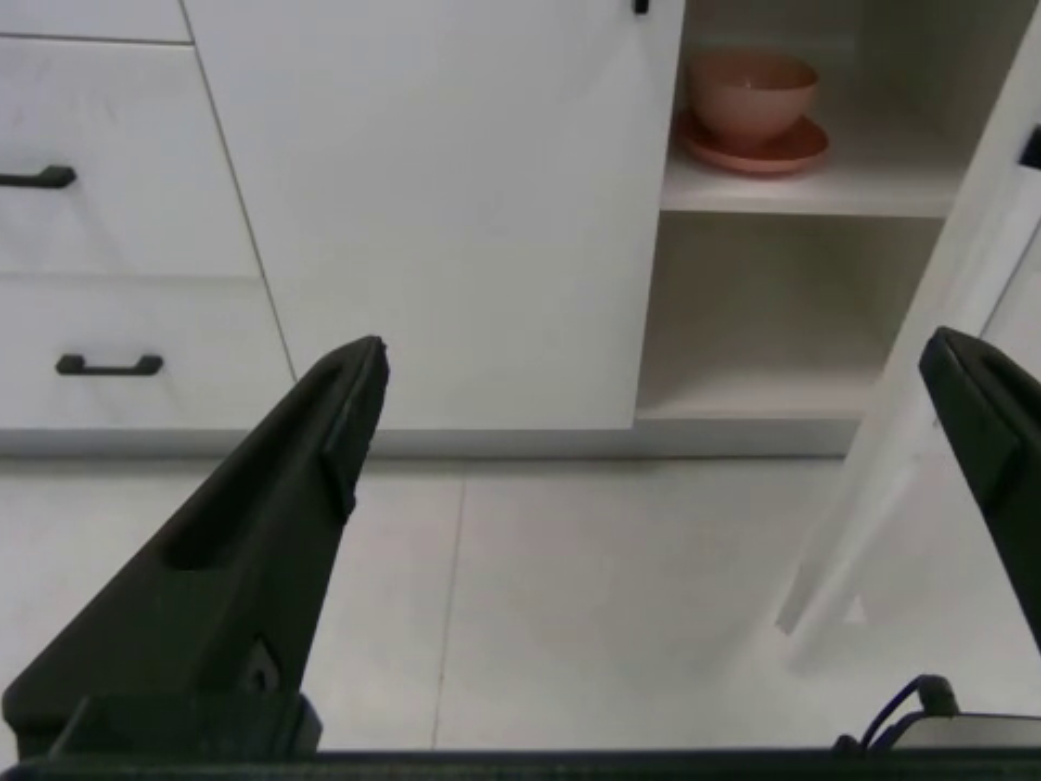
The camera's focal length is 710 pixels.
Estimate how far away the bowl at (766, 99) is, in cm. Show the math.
True size: about 12.3 cm
Edge pixels: (690, 99), (810, 99)
Size in pixels = 810 - 690 = 120 px
Depth = focal length * true size / size in pixels = 710 * 12.3 / 120 = 72.8 cm
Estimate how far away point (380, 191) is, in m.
0.647
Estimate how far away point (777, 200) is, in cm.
70.7
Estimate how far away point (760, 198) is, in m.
0.707
